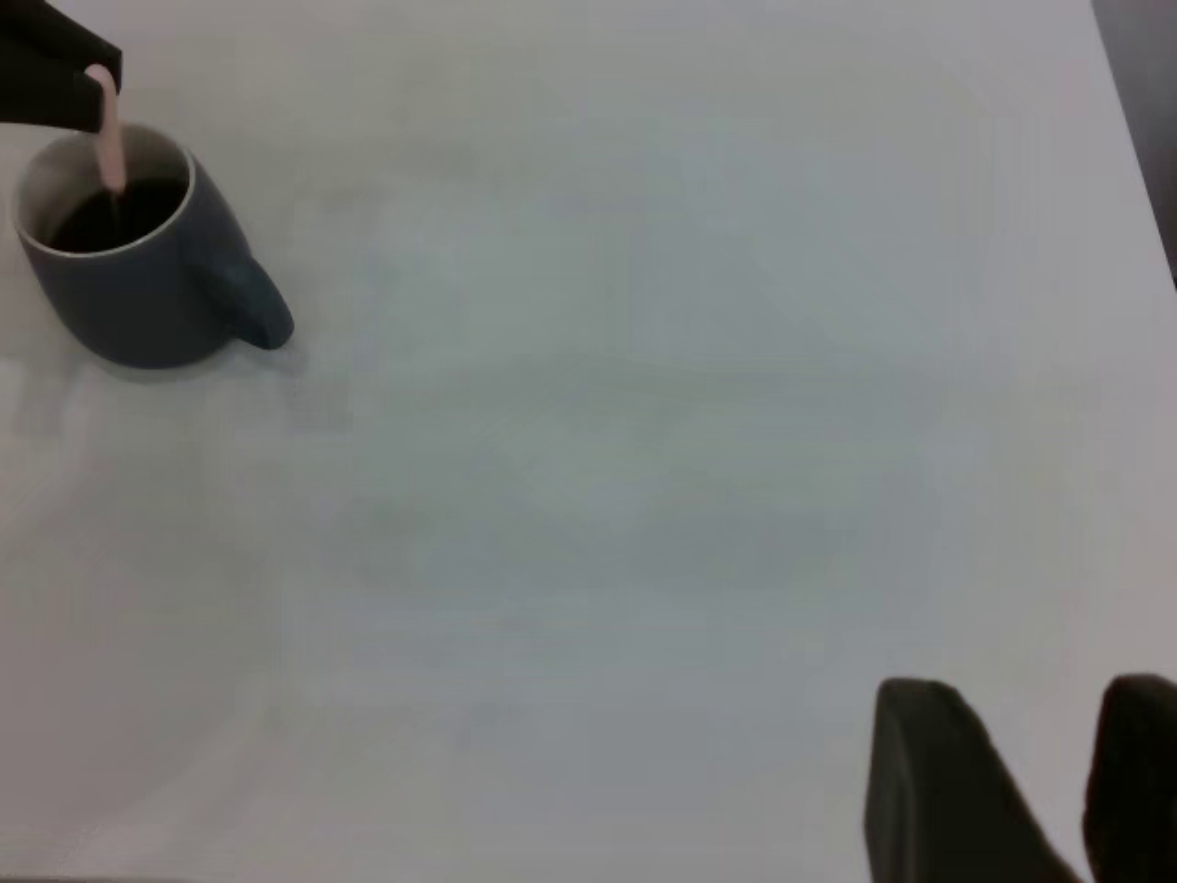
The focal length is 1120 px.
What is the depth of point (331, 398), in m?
0.561
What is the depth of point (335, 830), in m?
0.459
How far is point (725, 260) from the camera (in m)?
0.610
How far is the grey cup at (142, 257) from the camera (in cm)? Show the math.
Actual size ≈ 9.8 cm
Edges: (54, 310), (228, 207)
Size in the image = sqrt((228 - 54)^2 + (310 - 207)^2) = 202 px
Depth = focal length * actual size / size in the image = 1120 * 9.8 / 202 = 54.3 cm
